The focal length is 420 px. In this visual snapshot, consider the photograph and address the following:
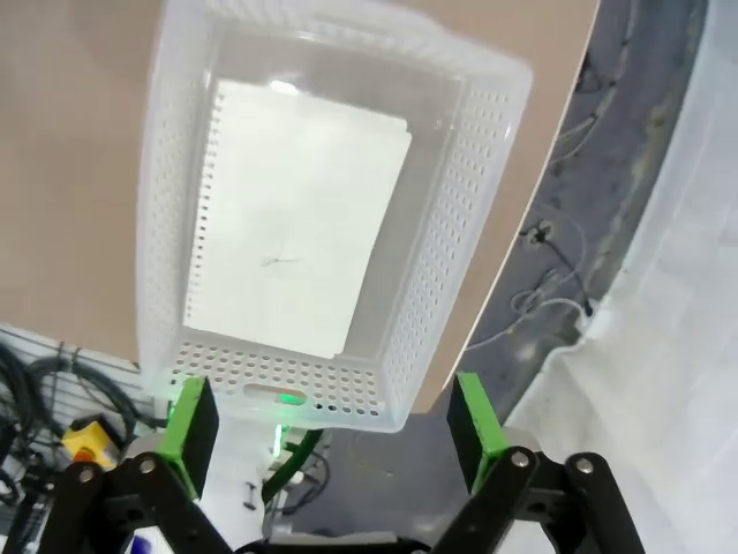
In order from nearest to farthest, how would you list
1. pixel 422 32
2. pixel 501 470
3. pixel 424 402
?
1. pixel 501 470
2. pixel 422 32
3. pixel 424 402

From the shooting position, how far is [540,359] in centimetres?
156.6

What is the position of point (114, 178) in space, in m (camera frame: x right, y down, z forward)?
(-0.203, -0.086, 0.282)

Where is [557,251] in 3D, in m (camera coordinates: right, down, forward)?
(0.650, -0.122, 1.353)

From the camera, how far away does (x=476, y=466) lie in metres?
0.103

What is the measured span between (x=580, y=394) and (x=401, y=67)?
53.85 inches

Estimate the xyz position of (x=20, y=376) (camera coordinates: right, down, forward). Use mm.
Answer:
(-574, 148, 502)

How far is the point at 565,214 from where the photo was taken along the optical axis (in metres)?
1.294

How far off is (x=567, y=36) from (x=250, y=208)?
291 millimetres

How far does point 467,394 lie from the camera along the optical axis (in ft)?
0.397

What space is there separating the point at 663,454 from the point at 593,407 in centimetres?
31.3

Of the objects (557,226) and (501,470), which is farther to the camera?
(557,226)

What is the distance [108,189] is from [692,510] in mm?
1412

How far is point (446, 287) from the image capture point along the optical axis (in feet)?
0.913

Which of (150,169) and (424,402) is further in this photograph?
(424,402)

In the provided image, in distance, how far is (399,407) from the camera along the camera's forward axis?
1.061 ft

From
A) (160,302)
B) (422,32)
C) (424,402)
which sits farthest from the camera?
(424,402)

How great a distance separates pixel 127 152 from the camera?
275 mm

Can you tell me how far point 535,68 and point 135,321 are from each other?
0.406 m

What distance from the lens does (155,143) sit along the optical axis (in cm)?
21.2

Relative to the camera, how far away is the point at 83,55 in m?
0.232

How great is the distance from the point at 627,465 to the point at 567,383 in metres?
0.405

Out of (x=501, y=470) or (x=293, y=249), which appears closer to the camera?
(x=501, y=470)
